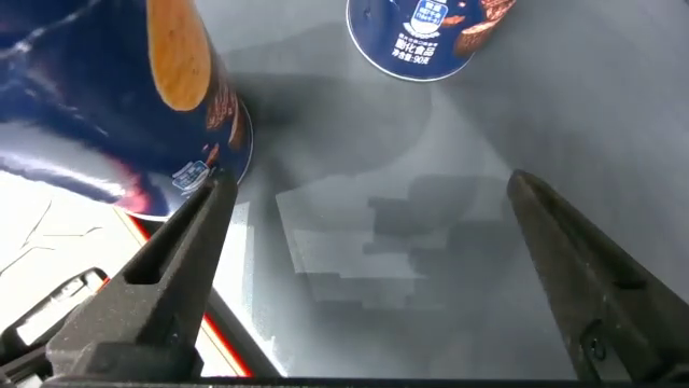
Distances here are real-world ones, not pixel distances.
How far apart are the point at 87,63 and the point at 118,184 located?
4.1cm

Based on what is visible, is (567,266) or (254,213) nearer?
(567,266)

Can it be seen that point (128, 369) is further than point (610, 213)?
No

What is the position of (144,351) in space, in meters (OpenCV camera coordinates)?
(-0.036, 0.029, 0.065)

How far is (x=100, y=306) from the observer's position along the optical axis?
2.81 inches

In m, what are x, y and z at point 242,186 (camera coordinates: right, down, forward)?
(-0.041, -0.003, 0.150)

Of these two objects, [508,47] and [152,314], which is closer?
[152,314]

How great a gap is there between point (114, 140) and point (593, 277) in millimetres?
110

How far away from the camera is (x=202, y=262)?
0.316 ft

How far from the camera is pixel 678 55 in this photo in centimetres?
19.3

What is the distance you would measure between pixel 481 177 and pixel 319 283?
0.089 meters

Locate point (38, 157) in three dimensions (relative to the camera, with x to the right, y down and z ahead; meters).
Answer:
(-0.060, -0.007, 0.071)

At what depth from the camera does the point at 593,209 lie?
0.554 feet

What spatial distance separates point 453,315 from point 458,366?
2.1 centimetres

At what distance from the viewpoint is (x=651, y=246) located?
0.169 m

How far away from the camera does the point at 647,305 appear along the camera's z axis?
7.0 centimetres

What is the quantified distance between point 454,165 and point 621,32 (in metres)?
0.129

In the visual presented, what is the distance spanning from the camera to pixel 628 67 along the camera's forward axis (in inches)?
7.38

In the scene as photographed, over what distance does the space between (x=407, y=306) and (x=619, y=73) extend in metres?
0.169

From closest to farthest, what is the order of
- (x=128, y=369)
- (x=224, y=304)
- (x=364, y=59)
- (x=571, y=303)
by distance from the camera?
(x=128, y=369), (x=571, y=303), (x=224, y=304), (x=364, y=59)

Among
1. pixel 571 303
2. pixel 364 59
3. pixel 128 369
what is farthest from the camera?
pixel 364 59

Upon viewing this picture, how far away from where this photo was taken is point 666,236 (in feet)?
0.562

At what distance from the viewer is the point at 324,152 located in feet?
0.516
